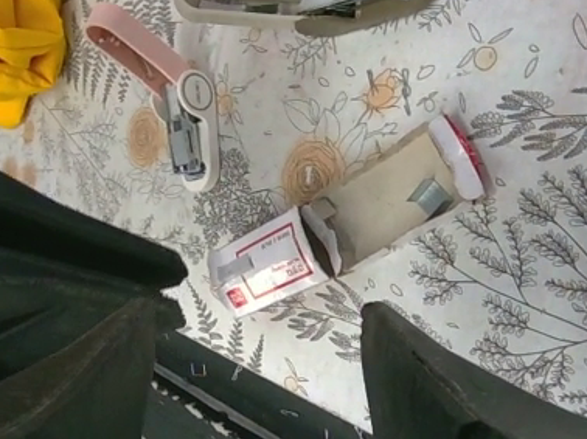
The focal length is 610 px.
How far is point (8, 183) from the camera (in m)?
0.191
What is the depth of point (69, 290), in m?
0.174
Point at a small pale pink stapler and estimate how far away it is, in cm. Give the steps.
Pixel: (184, 100)
Endpoints: (114, 5), (218, 166)
Apparent size = √((218 - 114)² + (166 - 5)²) = 192 px
Real size ≈ 9.9 cm
Depth = focal length × real size / apparent size = 610 × 9.9 / 192 = 31.5 cm
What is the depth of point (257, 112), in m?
0.323
